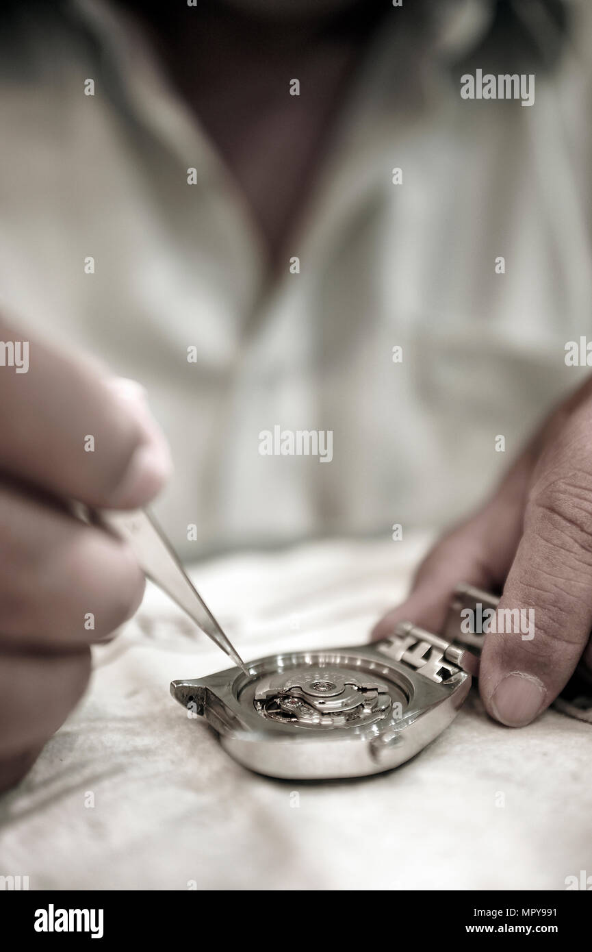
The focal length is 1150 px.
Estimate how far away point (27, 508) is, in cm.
15.5
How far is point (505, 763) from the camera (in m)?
0.178
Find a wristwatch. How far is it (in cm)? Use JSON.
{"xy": [345, 700], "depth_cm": 18.1}
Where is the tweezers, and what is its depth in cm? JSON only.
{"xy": [165, 570], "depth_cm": 17.0}
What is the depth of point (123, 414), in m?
0.156
